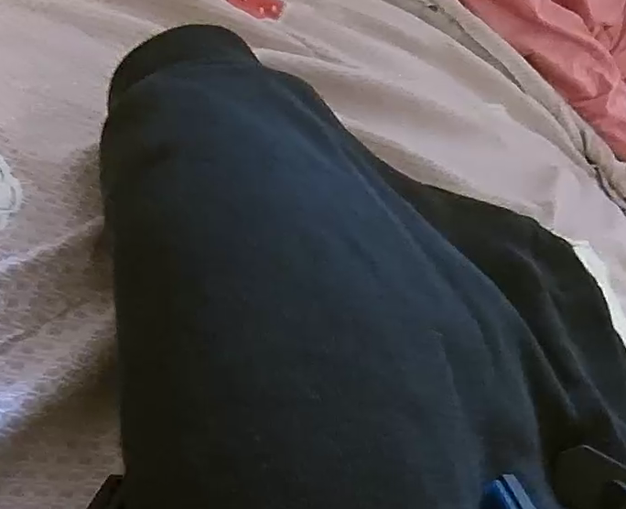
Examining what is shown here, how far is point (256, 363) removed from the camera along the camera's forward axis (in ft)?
0.30

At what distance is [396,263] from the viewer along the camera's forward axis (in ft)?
0.42

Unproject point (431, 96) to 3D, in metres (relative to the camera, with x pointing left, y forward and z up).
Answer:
(-0.081, 0.376, 0.111)

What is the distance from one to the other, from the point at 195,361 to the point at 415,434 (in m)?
0.04

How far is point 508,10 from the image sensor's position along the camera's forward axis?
0.52 meters

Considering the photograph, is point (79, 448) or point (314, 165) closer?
point (79, 448)

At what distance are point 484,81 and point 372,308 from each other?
433 mm

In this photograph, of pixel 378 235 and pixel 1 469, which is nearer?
pixel 1 469

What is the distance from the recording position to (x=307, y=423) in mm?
88

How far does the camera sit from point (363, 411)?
0.09 meters

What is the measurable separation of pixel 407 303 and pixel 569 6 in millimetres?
662

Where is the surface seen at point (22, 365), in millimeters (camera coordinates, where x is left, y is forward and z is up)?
(73, 127, -26)

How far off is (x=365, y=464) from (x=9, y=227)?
0.12m

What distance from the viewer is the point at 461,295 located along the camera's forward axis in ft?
0.48

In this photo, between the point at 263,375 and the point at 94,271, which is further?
the point at 94,271

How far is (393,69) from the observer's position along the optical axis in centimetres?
37.6

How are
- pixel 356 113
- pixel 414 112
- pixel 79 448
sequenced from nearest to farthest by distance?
pixel 79 448 → pixel 356 113 → pixel 414 112

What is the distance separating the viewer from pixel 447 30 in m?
0.48

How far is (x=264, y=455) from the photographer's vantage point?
0.273 feet

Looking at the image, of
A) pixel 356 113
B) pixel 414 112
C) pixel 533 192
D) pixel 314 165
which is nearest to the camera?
pixel 314 165

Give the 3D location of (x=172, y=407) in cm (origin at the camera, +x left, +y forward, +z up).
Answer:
(2.4, 9.0, -2.5)

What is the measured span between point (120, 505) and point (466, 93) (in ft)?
1.41

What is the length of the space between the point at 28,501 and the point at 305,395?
69 millimetres
